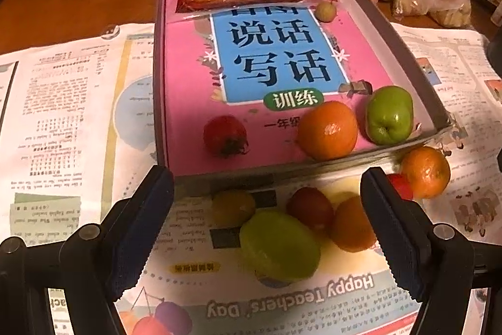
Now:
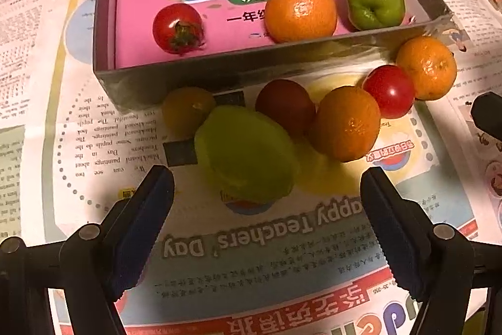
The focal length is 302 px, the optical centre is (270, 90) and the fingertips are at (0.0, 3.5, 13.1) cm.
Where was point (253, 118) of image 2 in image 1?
[285, 219]
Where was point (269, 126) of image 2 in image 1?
[297, 226]
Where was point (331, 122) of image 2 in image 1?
[347, 222]
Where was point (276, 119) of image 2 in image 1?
[303, 220]
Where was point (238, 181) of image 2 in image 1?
[269, 263]
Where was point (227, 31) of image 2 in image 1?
[264, 138]
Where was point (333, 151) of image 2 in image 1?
[345, 244]
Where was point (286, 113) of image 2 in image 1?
[310, 215]
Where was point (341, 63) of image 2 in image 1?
[356, 169]
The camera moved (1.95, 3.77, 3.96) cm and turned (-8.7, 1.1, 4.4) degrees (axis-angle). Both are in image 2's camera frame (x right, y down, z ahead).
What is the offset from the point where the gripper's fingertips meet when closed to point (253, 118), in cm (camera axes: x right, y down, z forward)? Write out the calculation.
Match in image 1: (285, 219)
Lens distortion: too large to triangulate
Depth ≈ 13.1 cm
Right of the camera = (x − centre x) × depth / focal length = (253 − 270) × 13.1 / 302 = -0.7 cm
Down from the camera = (y − centre y) × depth / focal length = (118 − 90) × 13.1 / 302 = 1.2 cm
Offset = (right, down, depth) − fingertips = (-0.7, 1.2, 13.1) − (0.0, 3.5, 13.1) = (-0.7, -2.3, 0.0) cm
Would closing now pinch that exact spot? no
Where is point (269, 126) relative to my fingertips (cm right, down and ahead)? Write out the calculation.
Match in image 1: (297, 226)
Lens distortion: too large to triangulate
Depth ≈ 12.9 cm
Right of the camera = (x − centre x) × depth / focal length = (269 − 270) × 12.9 / 302 = 0.0 cm
Down from the camera = (y − centre y) × depth / focal length = (126 − 90) × 12.9 / 302 = 1.5 cm
Offset = (right, down, depth) − fingertips = (0.0, 1.5, 12.9) − (0.0, 3.5, 13.1) = (0.0, -2.0, -0.2) cm
Would closing now pinch that exact spot? no
